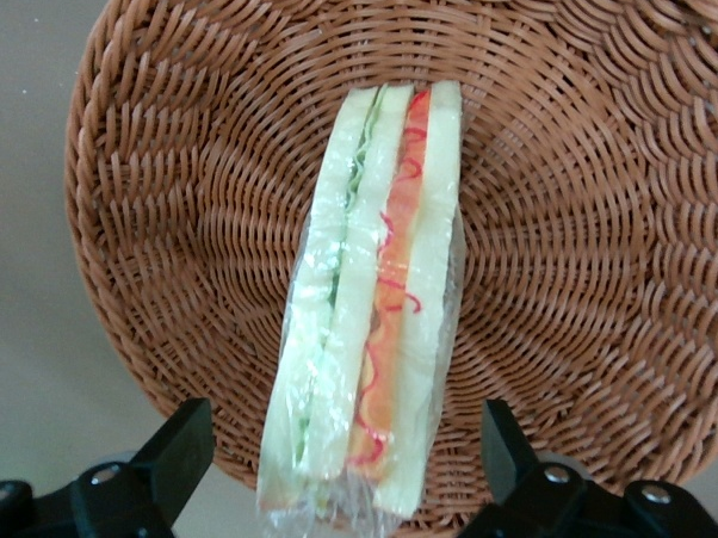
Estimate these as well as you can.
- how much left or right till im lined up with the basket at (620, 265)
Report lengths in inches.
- 4.6in to the right
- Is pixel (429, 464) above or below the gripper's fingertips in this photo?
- below
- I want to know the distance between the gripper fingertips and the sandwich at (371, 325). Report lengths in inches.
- 1.6in
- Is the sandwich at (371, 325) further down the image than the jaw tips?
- no
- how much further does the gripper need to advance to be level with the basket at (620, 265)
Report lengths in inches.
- 1.9in
